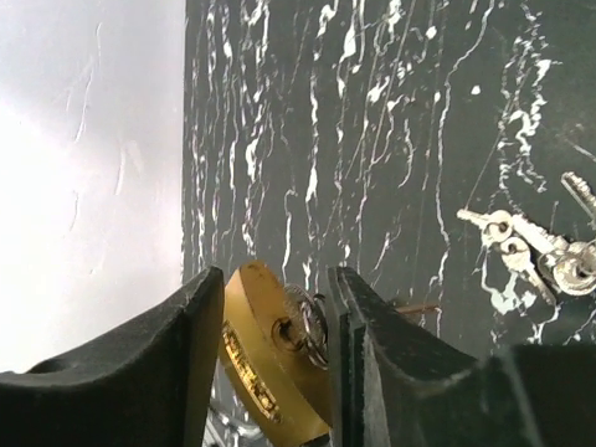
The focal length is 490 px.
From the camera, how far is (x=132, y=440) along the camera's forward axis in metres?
0.068

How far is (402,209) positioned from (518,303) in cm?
9.1

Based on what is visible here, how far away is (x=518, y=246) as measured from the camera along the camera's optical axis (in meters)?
0.222

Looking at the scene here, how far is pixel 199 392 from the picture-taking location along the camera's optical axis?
0.368 ft

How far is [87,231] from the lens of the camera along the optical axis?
707 mm

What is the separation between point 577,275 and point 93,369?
0.187 m

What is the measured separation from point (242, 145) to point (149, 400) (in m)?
0.449

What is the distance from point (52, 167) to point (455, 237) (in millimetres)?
595

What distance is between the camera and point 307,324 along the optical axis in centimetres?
14.9

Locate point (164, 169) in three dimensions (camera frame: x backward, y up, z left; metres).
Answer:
(-0.737, 0.082, 0.201)

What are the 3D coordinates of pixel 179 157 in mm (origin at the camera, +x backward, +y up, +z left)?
(-748, 102, 181)

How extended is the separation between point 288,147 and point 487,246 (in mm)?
220

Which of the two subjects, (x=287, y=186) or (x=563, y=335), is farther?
(x=287, y=186)

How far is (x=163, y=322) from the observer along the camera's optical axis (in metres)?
0.098

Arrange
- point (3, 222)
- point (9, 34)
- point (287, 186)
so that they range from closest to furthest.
point (287, 186), point (9, 34), point (3, 222)

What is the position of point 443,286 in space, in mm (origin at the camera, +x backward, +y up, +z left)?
(-265, -34, -79)

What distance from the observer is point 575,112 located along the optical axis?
19.6 cm

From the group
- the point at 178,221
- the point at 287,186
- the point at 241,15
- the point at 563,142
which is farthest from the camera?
the point at 178,221

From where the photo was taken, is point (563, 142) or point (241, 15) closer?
point (563, 142)

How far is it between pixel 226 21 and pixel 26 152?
331 millimetres

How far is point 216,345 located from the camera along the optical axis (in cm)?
13.6

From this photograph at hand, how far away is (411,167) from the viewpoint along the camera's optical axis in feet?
0.933

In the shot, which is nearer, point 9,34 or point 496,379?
point 496,379
